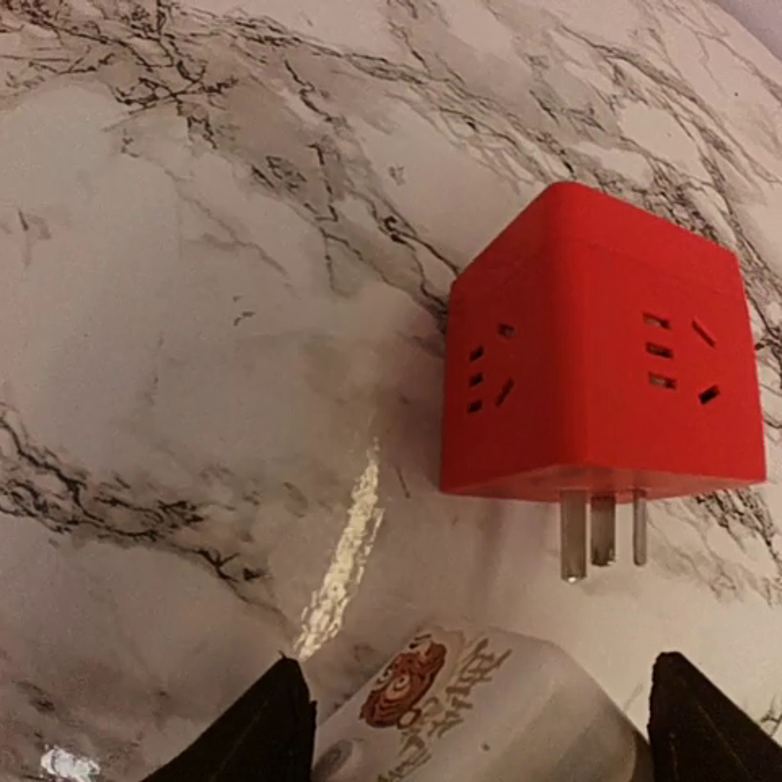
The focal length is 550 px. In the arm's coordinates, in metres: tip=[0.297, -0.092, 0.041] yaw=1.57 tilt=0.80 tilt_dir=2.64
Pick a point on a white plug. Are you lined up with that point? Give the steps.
White plug: at (465, 719)
Going straight down, the gripper lands at: (480, 688)
Offset right in the image ≈ -0.007 m
Offset up in the image ≈ -0.003 m
Image right, in the arm's axes = (cos(yaw), sin(yaw)) = (cos(1.57), sin(1.57)) = (0.001, 1.000)
Image up, in the arm's axes = (-sin(yaw), cos(yaw)) = (-1.000, 0.001)
Move = offset right × image right + offset up × image up = -0.007 × (0.001, 1.000) + (-0.003) × (-1.000, 0.001) = (0.003, -0.007) m
Goal = tip + move = (0.297, -0.092) + (0.003, -0.007) = (0.300, -0.099) m
Distance to move = √(0.003² + (-0.007)²) = 0.008 m
Lined up (within 0.02 m)? 0.008 < 0.02, so yes
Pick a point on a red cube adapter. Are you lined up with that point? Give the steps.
Red cube adapter: at (595, 360)
Going straight down, the gripper lands at: (480, 688)
Offset right in the image ≈ 0.014 m
Offset up in the image ≈ 0.059 m
Image right, in the arm's axes = (cos(yaw), sin(yaw)) = (cos(1.57), sin(1.57)) = (0.001, 1.000)
Image up, in the arm's axes = (-sin(yaw), cos(yaw)) = (-1.000, 0.001)
Move = offset right × image right + offset up × image up = 0.014 × (0.001, 1.000) + 0.059 × (-1.000, 0.001) = (-0.059, 0.014) m
Goal = tip + move = (0.297, -0.092) + (-0.059, 0.014) = (0.238, -0.078) m
Distance to move = √((-0.059)² + 0.014²) = 0.061 m
Lined up (within 0.02 m)? 0.061 ≥ 0.02, so no
